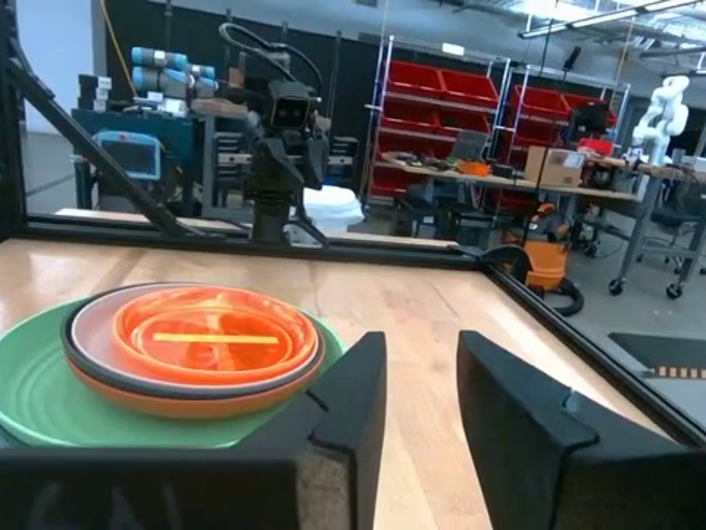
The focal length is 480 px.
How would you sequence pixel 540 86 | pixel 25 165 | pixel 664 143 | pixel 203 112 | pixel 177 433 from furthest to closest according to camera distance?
pixel 540 86
pixel 664 143
pixel 203 112
pixel 25 165
pixel 177 433

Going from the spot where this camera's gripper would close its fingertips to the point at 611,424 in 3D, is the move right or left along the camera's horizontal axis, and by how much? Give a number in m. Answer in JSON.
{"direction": "right", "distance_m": 0.020}

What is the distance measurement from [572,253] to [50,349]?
473.8 cm

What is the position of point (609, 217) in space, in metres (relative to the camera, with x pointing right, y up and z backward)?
(2.498, 0.464, -4.519)

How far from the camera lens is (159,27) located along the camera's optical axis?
3715 mm

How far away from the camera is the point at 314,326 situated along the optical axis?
420 mm

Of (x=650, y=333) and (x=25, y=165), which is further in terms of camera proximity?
(x=650, y=333)

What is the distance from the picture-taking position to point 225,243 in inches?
28.34

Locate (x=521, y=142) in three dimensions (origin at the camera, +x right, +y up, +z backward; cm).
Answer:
(166.7, 121.2, -464.1)

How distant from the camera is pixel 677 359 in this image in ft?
8.453

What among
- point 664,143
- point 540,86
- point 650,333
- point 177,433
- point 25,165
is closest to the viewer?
point 177,433

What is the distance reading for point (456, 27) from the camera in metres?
4.754

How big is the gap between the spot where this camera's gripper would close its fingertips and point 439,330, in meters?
0.469

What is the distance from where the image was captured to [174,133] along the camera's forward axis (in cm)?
259.2

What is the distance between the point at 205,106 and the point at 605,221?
3392 mm

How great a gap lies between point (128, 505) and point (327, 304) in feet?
1.836

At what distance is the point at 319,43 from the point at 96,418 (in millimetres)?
4730

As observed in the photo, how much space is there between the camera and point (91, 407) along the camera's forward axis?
324 mm

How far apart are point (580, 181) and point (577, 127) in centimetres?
118.7

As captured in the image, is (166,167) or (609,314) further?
(609,314)

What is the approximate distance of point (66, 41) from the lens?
3.820 m

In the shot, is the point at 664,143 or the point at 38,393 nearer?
the point at 38,393

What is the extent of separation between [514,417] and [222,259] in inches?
25.92

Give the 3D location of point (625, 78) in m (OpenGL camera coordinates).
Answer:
(2.988, 2.036, -5.071)

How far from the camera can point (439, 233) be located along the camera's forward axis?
3.122 m

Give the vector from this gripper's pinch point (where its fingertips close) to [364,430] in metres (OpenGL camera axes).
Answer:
(-0.013, -0.003, 0.044)

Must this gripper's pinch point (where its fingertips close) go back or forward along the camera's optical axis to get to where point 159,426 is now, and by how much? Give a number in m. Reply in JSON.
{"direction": "forward", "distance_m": 0.195}
